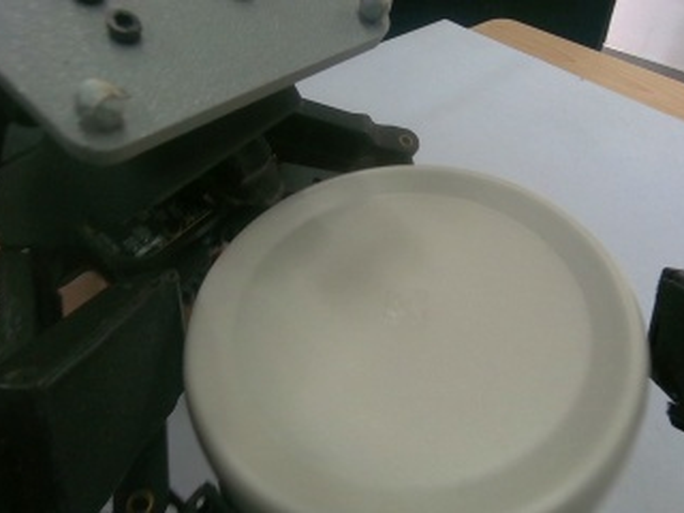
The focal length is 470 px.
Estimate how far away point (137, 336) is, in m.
0.07
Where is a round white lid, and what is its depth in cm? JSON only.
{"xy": [460, 266], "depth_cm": 9.0}
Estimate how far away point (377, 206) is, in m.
0.10
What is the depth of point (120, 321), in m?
0.07
